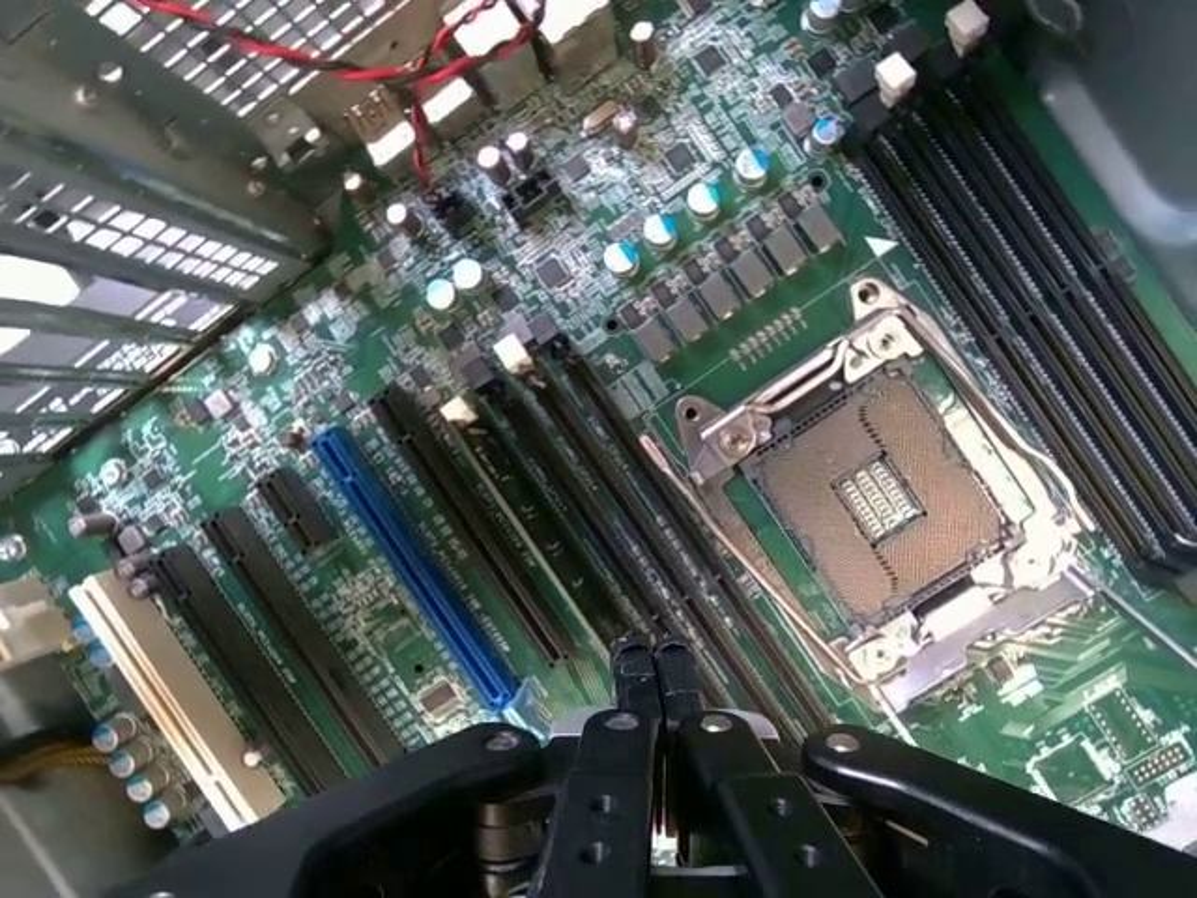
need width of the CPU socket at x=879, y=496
7.7 centimetres
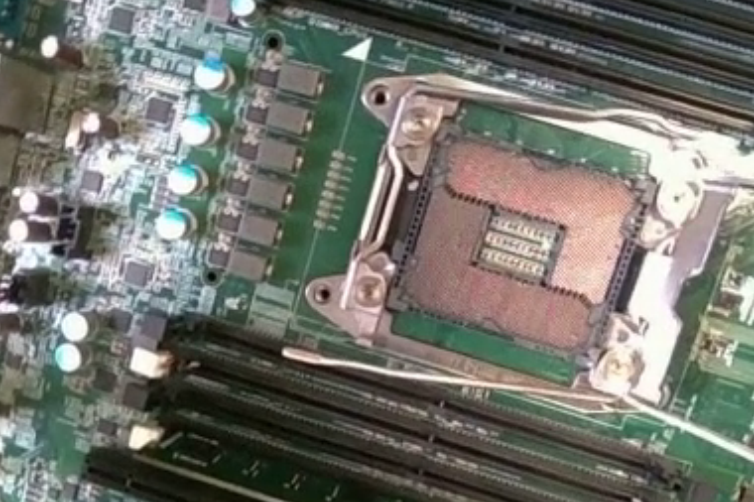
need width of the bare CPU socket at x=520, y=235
5.8 centimetres
